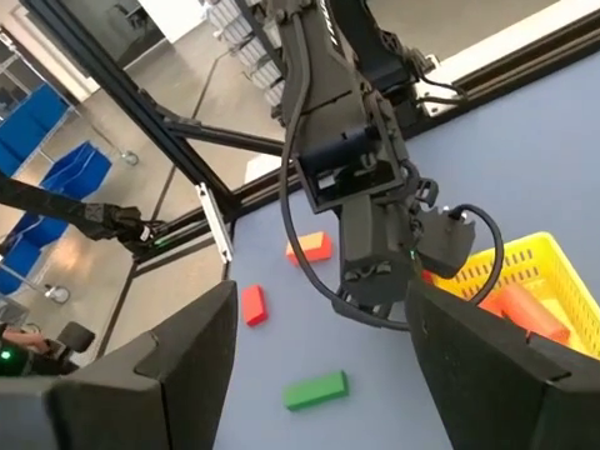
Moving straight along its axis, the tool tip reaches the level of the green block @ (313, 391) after 26 cm.
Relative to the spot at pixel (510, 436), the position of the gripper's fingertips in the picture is higher.
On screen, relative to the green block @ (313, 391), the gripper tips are higher.
